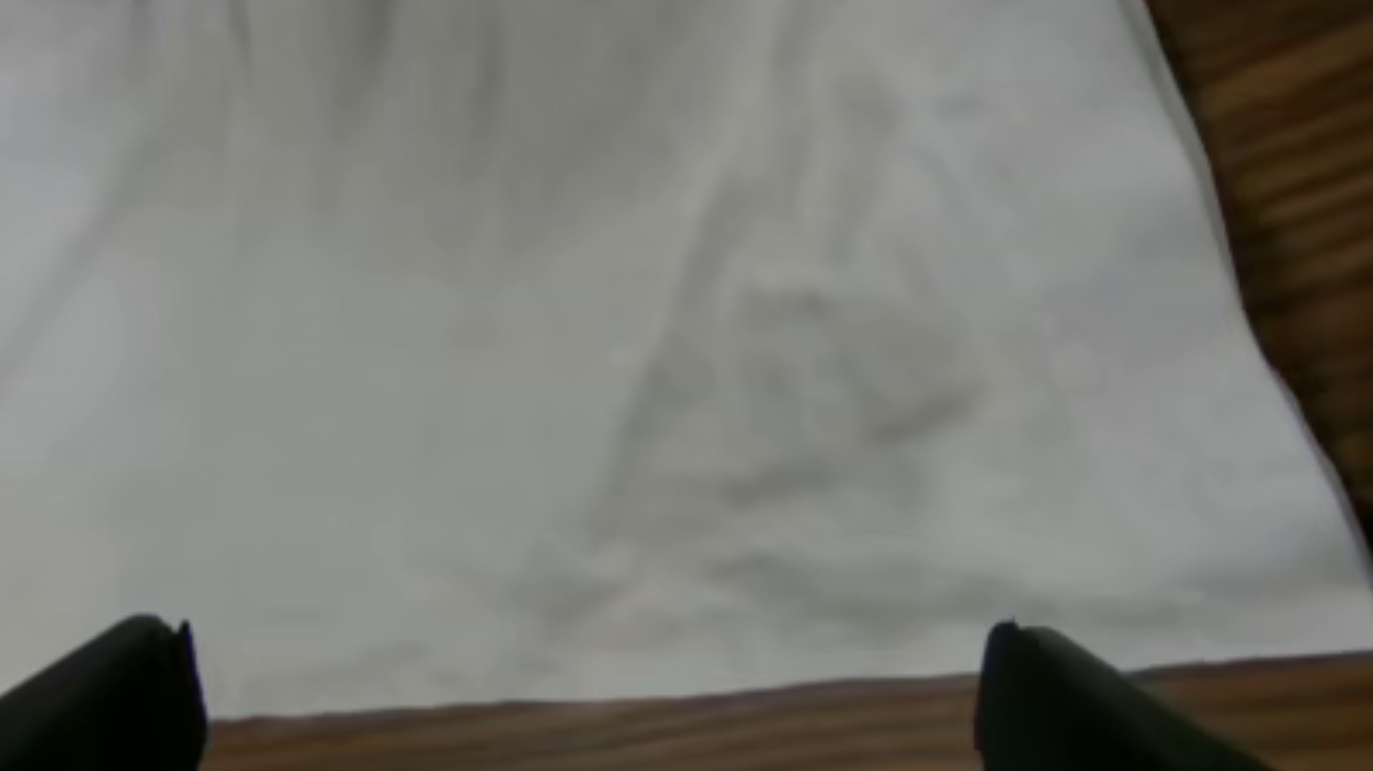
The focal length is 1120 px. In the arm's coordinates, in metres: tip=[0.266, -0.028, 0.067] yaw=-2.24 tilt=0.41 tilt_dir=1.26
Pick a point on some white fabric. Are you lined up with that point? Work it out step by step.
White fabric: at (511, 290)
Spot straight below the gripper: (808, 229)
Error right in the image ≈ -0.048 m
Error up in the image ≈ -0.024 m
Image right, in the arm's axes = (cos(yaw), sin(yaw)) = (cos(-2.24), sin(-2.24)) = (-0.620, -0.784)
Image up, in the arm's axes = (-sin(yaw), cos(yaw)) = (0.784, -0.620)
Move = error right · image right + error up · image up = -0.048 · (-0.620, -0.784) + (-0.024) · (0.784, -0.620) = (0.011, 0.053) m
New position = tip + move = (0.266, -0.028) + (0.011, 0.053) = (0.277, 0.025) m
Distance to move = √(0.011² + 0.053²) = 0.054 m
Lined up (within 0.02 m)? 0.054 ≥ 0.02, so no
